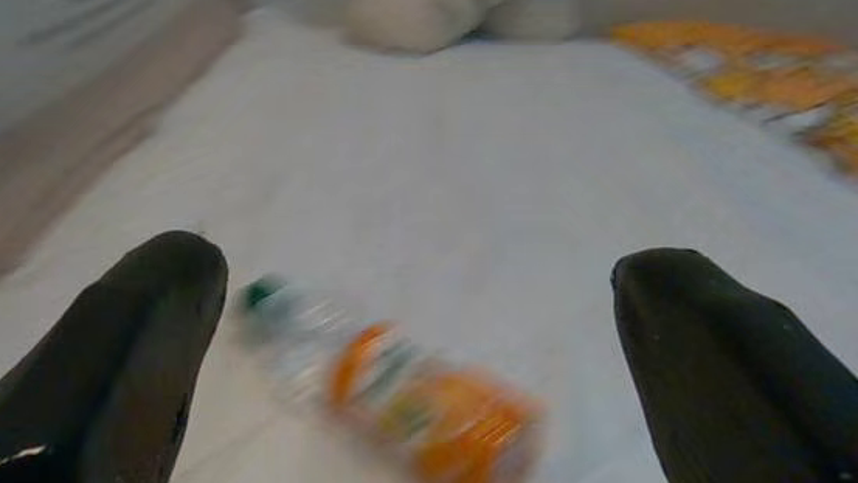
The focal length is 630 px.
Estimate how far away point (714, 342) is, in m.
0.073
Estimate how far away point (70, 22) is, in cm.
64.7
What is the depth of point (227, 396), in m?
0.346
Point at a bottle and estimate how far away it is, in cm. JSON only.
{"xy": [460, 427], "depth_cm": 29.5}
